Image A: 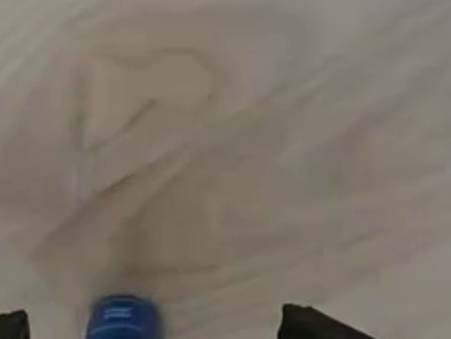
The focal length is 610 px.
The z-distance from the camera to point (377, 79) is 13.8cm.
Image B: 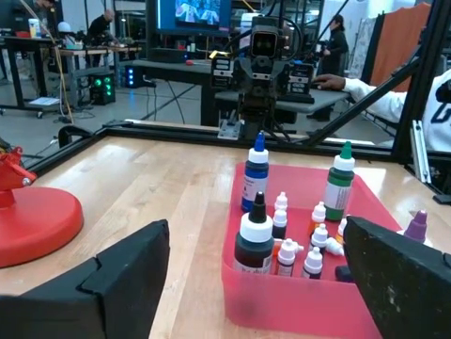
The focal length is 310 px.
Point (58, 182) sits 51.2cm from the camera.
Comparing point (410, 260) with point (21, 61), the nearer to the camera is point (410, 260).
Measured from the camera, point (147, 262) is 8.2cm away.
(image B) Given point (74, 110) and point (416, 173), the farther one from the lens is point (74, 110).
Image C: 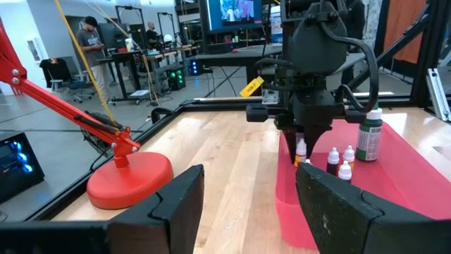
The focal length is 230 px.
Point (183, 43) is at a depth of 396.3cm.
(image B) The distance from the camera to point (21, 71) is 355.6cm.
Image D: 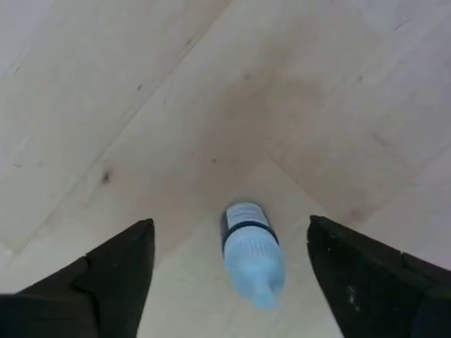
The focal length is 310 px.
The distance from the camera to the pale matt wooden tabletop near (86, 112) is 11.4cm.
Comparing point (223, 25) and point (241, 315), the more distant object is point (241, 315).
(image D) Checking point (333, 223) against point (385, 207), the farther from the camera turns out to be point (385, 207).
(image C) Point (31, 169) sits 181.1cm from the camera.
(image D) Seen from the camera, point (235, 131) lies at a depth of 11.7cm.
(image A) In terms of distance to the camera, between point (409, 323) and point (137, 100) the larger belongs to point (409, 323).
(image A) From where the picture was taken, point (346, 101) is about 13.8cm away.
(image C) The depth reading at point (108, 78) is 341.9cm.
